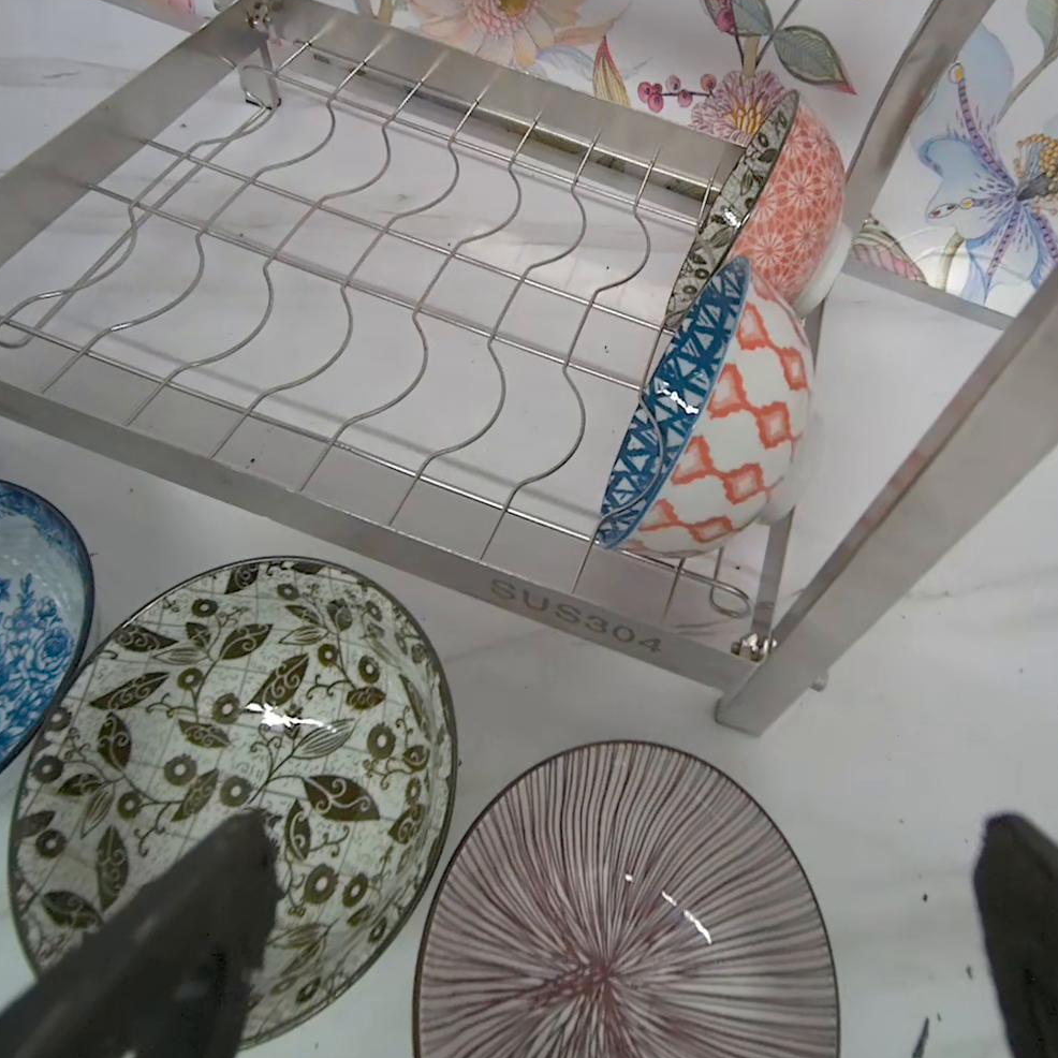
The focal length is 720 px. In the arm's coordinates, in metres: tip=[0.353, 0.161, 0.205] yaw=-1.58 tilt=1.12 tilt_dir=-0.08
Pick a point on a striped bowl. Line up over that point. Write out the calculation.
Striped bowl: pixel (622, 960)
Spot straight below the gripper: (537, 950)
Gap right in the picture: about 0.028 m
Gap up in the picture: about -0.002 m
Picture right, in the arm's axes = (cos(yaw), sin(yaw)) = (cos(-1.58), sin(-1.58)) = (-0.009, -1.000)
Picture up, in the arm's axes = (-sin(yaw), cos(yaw)) = (1.000, -0.009)
Move = gap right * picture right + gap up * picture up = 0.028 * (-0.009, -1.000) + (-0.002) * (1.000, -0.009) = (-0.002, -0.028) m
New position = tip + move = (0.353, 0.161) + (-0.002, -0.028) = (0.351, 0.133) m
Distance to move = sqrt((-0.002)^2 + (-0.028)^2) = 0.028 m
Lined up already (within 0.02 m)? 0.028 >= 0.02, so no
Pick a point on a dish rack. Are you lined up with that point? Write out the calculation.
Dish rack: pixel (572, 616)
Spot straight below the gripper: (537, 950)
Gap right in the picture: about 0.006 m
Gap up in the picture: about 0.093 m
Picture right, in the arm's axes = (cos(yaw), sin(yaw)) = (cos(-1.58), sin(-1.58)) = (-0.009, -1.000)
Picture up, in the arm's axes = (-sin(yaw), cos(yaw)) = (1.000, -0.009)
Move = gap right * picture right + gap up * picture up = 0.006 * (-0.009, -1.000) + 0.093 * (1.000, -0.009) = (0.093, -0.007) m
New position = tip + move = (0.353, 0.161) + (0.093, -0.007) = (0.446, 0.154) m
Distance to move = sqrt(0.093^2 + (-0.007)^2) = 0.093 m
Lined up (within 0.02 m)? 0.093 >= 0.02, so no
